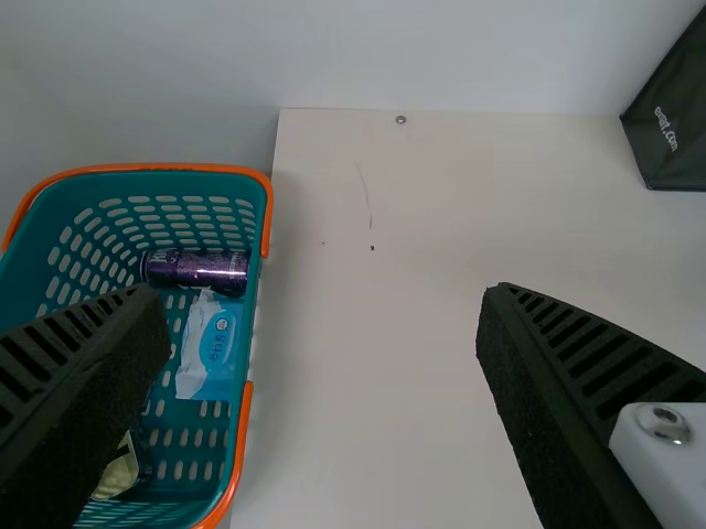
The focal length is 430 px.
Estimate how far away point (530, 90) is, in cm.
57.8
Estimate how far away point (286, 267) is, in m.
0.495
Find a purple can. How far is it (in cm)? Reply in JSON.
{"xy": [218, 270], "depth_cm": 58.2}
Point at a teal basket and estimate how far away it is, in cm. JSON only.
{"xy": [89, 225], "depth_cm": 53.5}
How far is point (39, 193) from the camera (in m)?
0.472
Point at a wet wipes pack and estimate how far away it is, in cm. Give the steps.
Position in the image: (204, 375)
Edges: (201, 399), (215, 294)
Apparent size = sqrt((215 - 201)^2 + (399 - 294)^2) = 106 px
True size: about 13.7 cm
Depth = focal length * true size / apparent size = 430 * 13.7 / 106 = 55.6 cm
